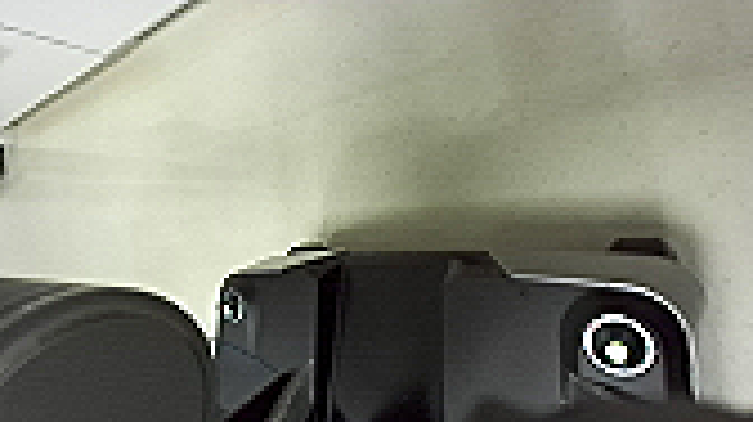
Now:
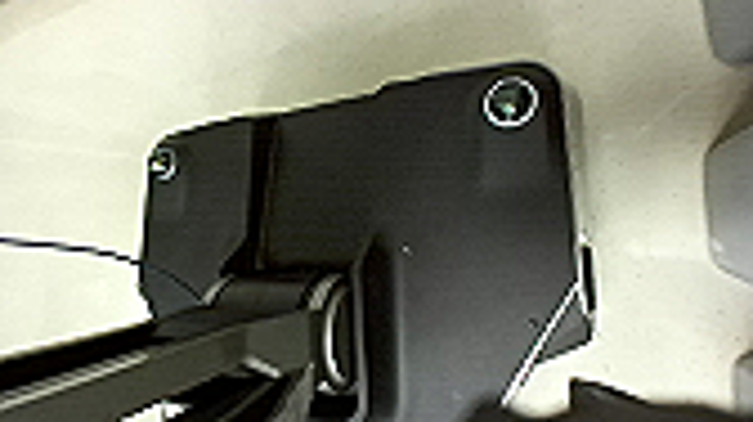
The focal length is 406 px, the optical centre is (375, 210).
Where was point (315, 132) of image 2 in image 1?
[384, 291]
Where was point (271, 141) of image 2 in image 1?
[338, 291]
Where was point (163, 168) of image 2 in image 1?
[231, 311]
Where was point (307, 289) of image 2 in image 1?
out of view
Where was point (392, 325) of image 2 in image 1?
out of view
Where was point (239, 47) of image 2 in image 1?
[306, 138]
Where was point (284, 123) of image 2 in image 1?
[351, 272]
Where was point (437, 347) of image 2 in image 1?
out of view
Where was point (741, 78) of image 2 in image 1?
out of view
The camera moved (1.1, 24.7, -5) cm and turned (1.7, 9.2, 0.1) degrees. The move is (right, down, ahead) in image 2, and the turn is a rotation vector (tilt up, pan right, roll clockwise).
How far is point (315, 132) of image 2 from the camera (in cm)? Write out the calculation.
Same point in image 1: (384, 291)
Lens distortion: small
Corrected for the turn = (384, 291) rotated by (-1.7, -9.2, -0.1) degrees = (318, 304)
Disparity in y = 304 − 132 = 172 px
Pixels from centre = 304 − 210 = 94 px
Depth = (focal length × move down − pixels from centre × move ahead) ÷ disparity = (406 × 24.7 − 94 × (-5)) ÷ 172 = (10028.2 − (-470)) ÷ 172 = 10498.2 ÷ 172 = 61.0 cm
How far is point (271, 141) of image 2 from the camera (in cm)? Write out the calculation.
Same point in image 1: (338, 291)
Lens distortion: small
Corrected for the turn = (338, 291) rotated by (-1.7, -9.2, -0.1) degrees = (270, 306)
Disparity in y = 306 − 141 = 165 px
Pixels from centre = 306 − 210 = 96 px
Depth = (focal length × move down − pixels from centre × move ahead) ÷ disparity = (406 × 24.7 − 96 × (-5)) ÷ 165 = (10028.2 − (-480)) ÷ 165 = 10508.2 ÷ 165 = 63.7 cm
